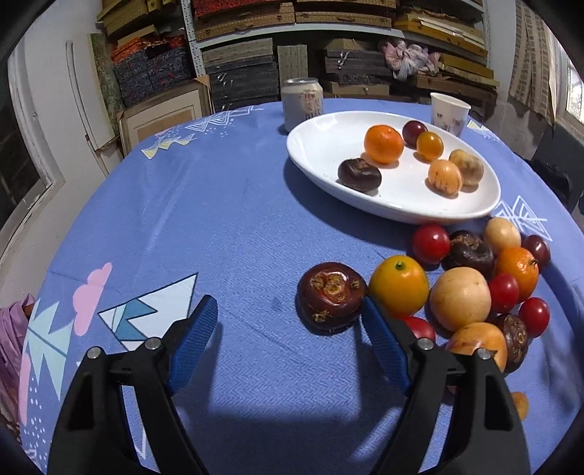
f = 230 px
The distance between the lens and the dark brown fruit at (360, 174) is 18 cm.
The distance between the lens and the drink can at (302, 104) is 28 cm.
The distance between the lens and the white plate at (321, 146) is 26 cm.
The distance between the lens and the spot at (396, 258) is 12 cm.
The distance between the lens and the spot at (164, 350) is 7 cm.
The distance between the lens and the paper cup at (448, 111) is 23 cm.
